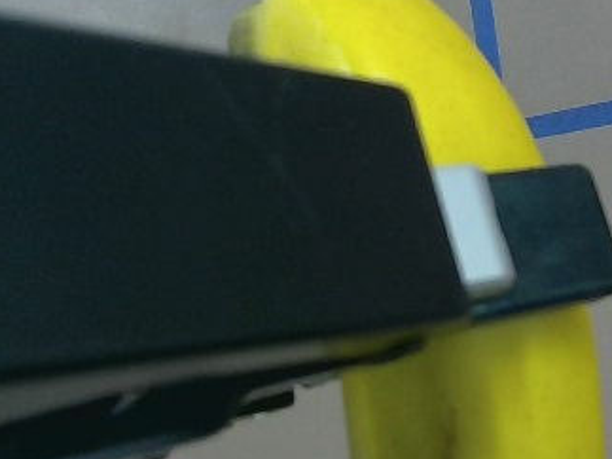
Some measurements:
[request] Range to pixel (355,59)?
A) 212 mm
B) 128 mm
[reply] B
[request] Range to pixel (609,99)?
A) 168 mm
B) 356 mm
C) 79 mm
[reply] B
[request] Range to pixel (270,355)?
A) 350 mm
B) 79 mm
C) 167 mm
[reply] B
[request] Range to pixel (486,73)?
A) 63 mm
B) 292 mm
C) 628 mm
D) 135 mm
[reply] D
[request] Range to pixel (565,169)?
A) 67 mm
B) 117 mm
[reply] B
